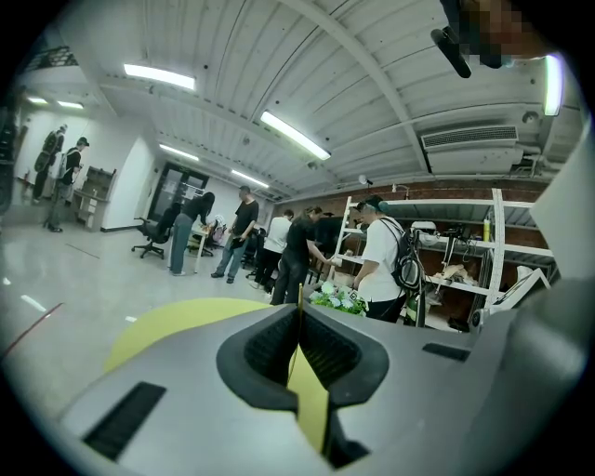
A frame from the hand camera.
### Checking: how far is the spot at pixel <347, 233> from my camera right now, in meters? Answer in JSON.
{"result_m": 2.354}

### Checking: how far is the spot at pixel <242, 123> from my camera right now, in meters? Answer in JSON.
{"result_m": 2.137}

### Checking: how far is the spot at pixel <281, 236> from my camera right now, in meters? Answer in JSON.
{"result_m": 2.518}

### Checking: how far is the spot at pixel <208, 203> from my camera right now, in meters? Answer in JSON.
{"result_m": 2.131}

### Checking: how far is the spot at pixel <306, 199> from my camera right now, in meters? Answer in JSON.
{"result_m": 4.846}

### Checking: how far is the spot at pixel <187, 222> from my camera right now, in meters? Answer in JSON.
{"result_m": 1.873}

